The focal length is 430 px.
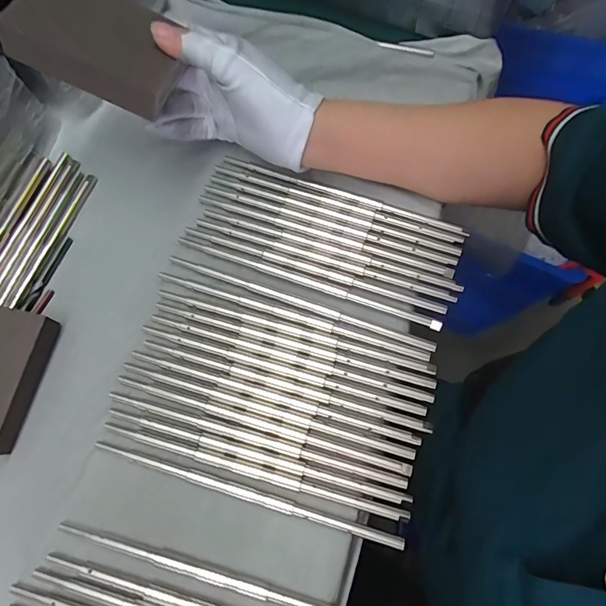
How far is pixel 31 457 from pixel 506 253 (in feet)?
2.10

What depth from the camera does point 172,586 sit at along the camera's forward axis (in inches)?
10.63

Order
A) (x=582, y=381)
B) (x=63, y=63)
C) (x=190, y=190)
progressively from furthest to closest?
1. (x=190, y=190)
2. (x=63, y=63)
3. (x=582, y=381)

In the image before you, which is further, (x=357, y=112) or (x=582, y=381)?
(x=357, y=112)

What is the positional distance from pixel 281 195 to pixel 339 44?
0.15 m

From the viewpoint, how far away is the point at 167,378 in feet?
1.02

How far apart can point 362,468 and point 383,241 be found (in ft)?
0.56

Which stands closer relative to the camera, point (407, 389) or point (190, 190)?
point (407, 389)

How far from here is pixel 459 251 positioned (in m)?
0.34

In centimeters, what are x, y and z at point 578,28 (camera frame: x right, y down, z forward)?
(67.3, -67.2, 105.7)

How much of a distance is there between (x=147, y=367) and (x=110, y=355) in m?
0.03

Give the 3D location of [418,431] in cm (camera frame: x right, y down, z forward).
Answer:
(7.9, 8.8, 29.4)

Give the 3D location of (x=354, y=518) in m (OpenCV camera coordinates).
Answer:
(0.033, 0.141, 0.282)

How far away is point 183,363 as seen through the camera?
315 mm

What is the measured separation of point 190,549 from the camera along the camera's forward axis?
0.28m

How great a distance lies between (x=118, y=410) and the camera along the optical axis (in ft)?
1.01

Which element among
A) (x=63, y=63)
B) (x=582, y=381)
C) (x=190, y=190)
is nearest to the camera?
(x=582, y=381)

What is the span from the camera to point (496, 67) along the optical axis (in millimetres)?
397

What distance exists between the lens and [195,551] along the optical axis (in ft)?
0.91

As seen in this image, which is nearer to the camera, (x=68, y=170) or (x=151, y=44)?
(x=151, y=44)

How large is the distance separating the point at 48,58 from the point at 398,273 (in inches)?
10.96

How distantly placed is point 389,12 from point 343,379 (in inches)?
13.56

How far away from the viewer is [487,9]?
1.198 ft
